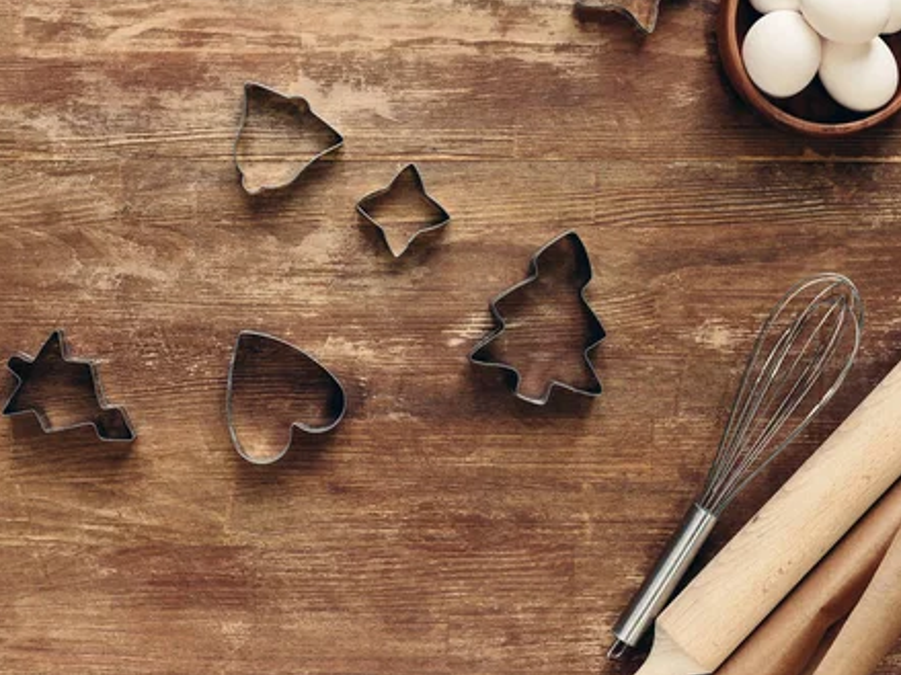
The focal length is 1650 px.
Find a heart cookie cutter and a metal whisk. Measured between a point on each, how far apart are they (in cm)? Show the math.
Heart cookie cutter: pixel (296, 425), depth ≈ 92.2 cm
Metal whisk: pixel (762, 421), depth ≈ 94.1 cm
Offset across the image ≈ 26.5 cm
Depth offset = 94.1 − 92.2 = 1.9 cm
Distance = √(offset across the image² + depth offset²) = √(26.5² + 1.9²) = 26.6 cm
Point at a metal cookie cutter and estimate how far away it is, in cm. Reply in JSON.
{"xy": [588, 310], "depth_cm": 92.5}
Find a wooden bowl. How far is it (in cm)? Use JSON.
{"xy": [815, 97], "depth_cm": 92.3}
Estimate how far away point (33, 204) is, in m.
0.930
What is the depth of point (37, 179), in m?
0.930
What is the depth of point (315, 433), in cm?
93.0
